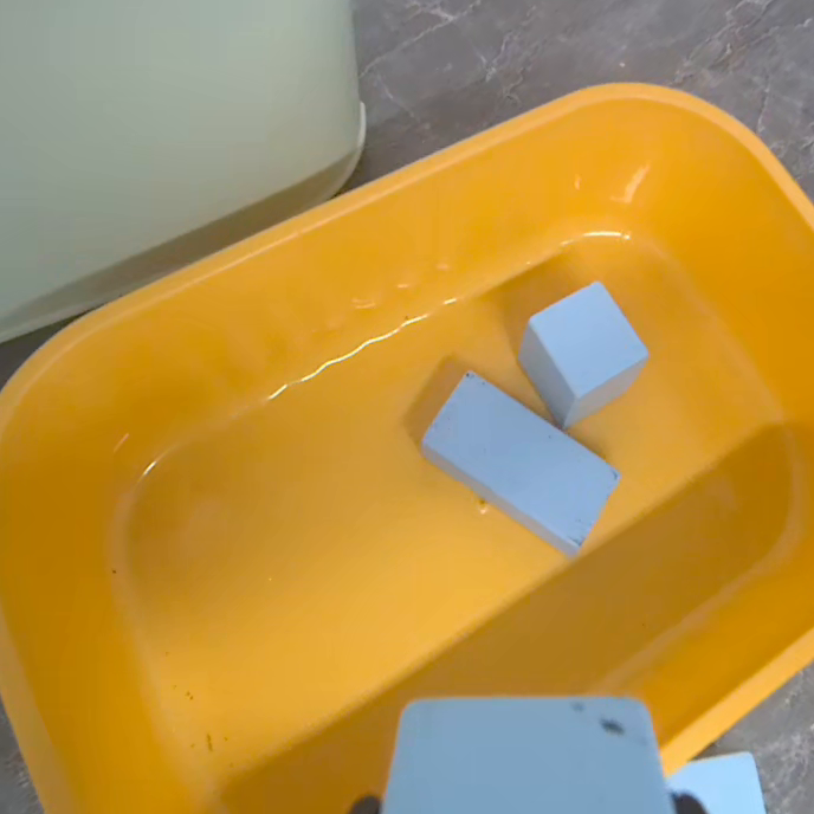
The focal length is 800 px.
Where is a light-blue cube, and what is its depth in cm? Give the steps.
Position in the image: (581, 346)
Opposite edges: (533, 384), (627, 321)
Size in pixels = sqrt((627 - 533)**2 + (384 - 321)**2) = 113 px
Real size ~ 3.7 cm
Distance = focal length * real size / size in pixels = 800 * 3.7 / 113 = 26.2 cm
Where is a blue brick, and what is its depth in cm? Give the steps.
Position in the image: (495, 444)
Opposite edges: (441, 409), (598, 516)
Size in pixels = sqrt((598 - 441)**2 + (516 - 409)**2) = 190 px
Real size ~ 5.9 cm
Distance = focal length * real size / size in pixels = 800 * 5.9 / 190 = 24.8 cm
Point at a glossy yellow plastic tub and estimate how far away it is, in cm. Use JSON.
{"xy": [234, 577], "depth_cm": 24.5}
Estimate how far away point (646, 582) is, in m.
0.263
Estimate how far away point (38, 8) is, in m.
0.168
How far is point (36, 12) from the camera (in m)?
0.168
